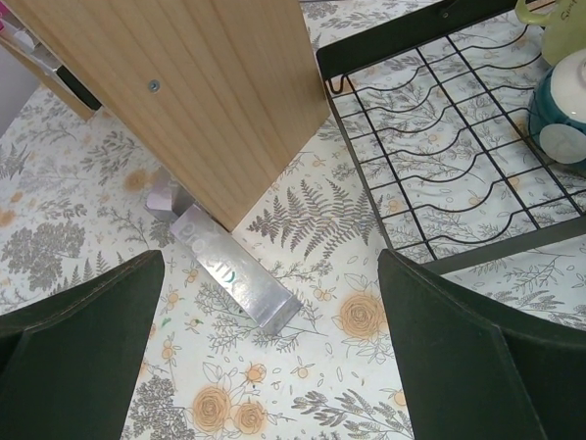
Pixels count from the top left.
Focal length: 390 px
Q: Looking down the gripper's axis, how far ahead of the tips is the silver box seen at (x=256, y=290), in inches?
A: About 3.9 inches.
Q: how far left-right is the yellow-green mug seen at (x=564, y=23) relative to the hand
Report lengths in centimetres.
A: 28.0 centimetres to the right.
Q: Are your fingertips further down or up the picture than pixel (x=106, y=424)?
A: The fingertips are further up in the picture.
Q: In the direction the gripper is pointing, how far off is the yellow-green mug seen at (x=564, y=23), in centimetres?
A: It's 29.1 centimetres.
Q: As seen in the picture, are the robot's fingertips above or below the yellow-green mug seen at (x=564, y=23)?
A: The robot's fingertips appear below the yellow-green mug seen at (x=564, y=23) in the picture.
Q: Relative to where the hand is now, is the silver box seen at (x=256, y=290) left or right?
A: I'd say left.
